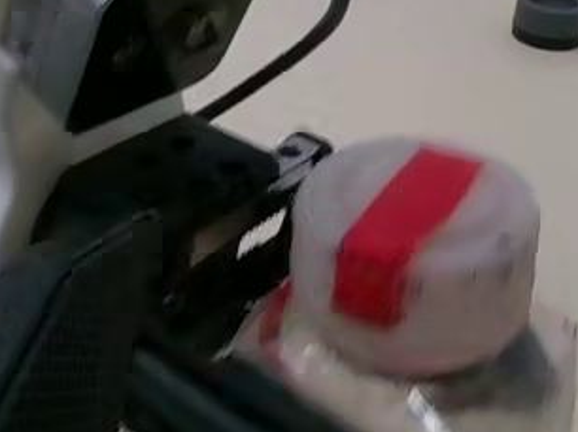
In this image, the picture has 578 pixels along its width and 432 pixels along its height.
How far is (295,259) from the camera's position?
0.387ft

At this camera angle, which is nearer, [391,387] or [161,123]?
[391,387]

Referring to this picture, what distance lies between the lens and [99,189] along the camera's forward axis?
15.9cm

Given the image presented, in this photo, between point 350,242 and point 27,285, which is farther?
point 350,242

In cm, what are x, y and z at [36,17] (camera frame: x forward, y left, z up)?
(12.4, 4.2, 3.3)

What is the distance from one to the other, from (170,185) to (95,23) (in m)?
0.050

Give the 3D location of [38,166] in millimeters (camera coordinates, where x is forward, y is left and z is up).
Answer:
(153, 51, 10)

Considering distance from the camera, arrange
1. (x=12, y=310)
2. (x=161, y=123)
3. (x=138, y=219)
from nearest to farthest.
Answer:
(x=12, y=310) < (x=138, y=219) < (x=161, y=123)

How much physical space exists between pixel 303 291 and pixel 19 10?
0.067 metres

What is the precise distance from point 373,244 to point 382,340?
14 millimetres

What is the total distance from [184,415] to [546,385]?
5.9 cm

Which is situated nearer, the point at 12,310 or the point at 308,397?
the point at 12,310

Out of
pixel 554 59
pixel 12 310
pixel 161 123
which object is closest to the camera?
pixel 12 310

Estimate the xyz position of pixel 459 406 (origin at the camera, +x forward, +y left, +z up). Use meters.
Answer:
(0.114, -0.026, -0.029)

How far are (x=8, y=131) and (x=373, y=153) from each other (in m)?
0.070

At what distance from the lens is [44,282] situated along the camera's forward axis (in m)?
0.078

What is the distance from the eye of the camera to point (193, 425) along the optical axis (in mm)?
119

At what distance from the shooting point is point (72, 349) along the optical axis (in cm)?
7.7

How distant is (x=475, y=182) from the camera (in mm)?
114

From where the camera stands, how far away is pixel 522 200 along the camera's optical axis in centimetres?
11.2

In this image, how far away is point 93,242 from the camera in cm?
8.7

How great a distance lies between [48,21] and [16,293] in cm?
6.3

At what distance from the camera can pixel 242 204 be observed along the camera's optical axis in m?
0.163
